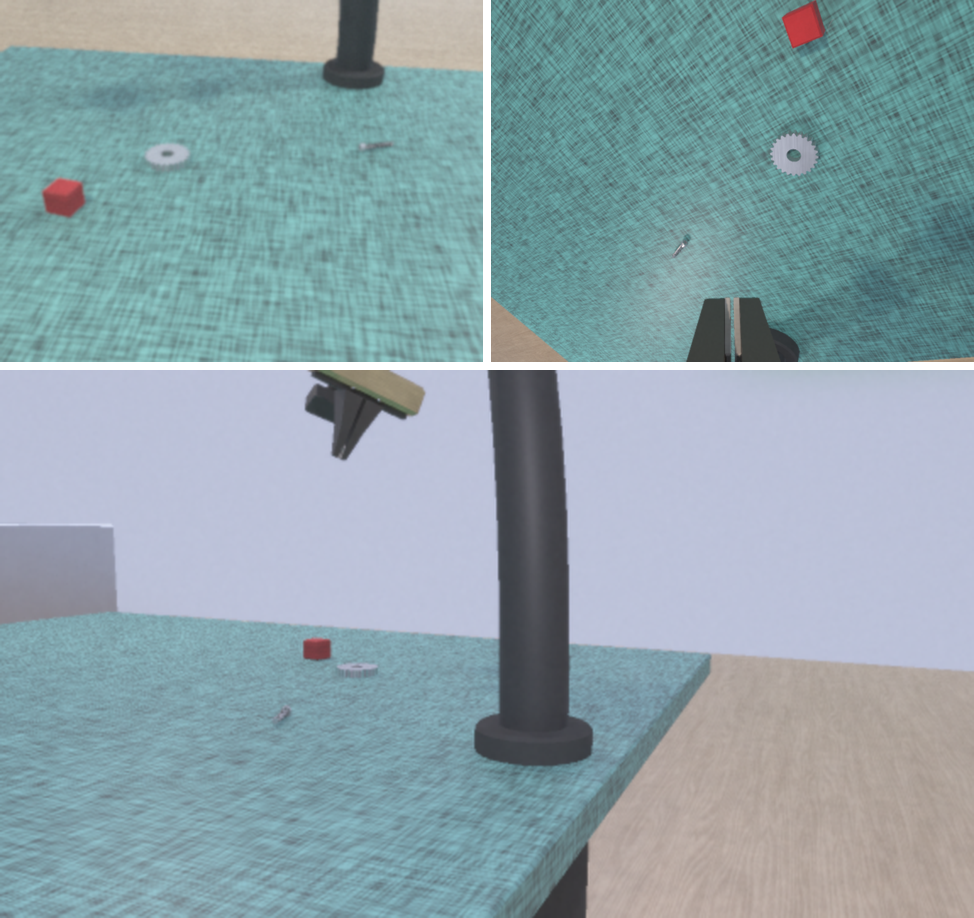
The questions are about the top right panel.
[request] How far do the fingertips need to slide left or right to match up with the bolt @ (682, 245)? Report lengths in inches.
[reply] left: 2.5 in
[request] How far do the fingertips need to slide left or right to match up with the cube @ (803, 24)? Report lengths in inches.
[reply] right: 2.3 in
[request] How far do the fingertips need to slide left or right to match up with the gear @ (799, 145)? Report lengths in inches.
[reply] right: 2.7 in
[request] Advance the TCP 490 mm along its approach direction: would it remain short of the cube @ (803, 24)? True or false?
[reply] false
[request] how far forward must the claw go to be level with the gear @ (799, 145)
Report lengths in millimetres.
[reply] 218 mm
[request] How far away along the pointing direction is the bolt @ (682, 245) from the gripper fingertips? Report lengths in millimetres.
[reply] 243 mm
